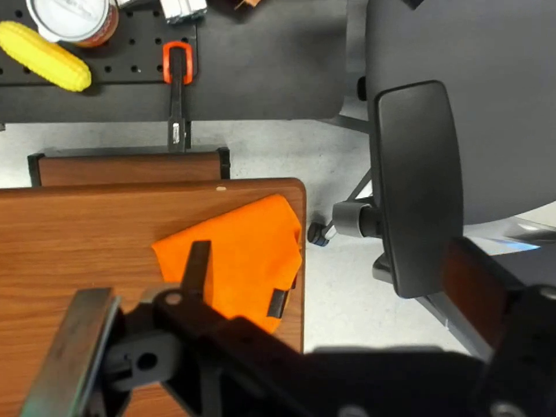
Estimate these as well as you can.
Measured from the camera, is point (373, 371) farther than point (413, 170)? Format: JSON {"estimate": false}
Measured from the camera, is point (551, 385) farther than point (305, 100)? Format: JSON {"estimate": false}
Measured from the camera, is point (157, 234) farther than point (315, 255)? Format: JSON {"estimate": false}
